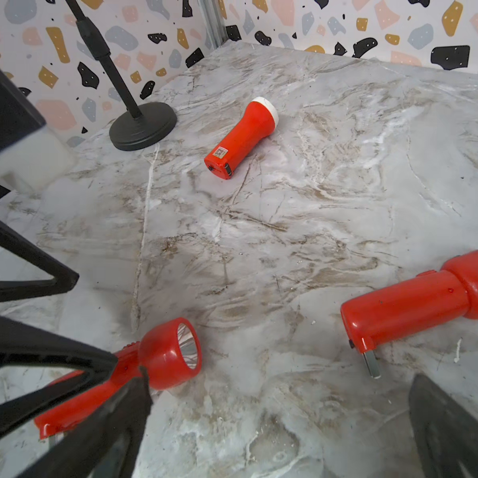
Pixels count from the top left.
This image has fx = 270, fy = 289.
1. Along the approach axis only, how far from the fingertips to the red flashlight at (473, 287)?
About 9.3 cm.
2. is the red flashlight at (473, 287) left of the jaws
No.
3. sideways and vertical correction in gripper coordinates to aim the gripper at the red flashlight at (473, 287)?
Right by 13.7 cm, down by 2.6 cm.
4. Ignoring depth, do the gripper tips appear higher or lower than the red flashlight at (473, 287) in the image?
Lower.
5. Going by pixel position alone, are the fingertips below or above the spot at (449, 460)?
Above.
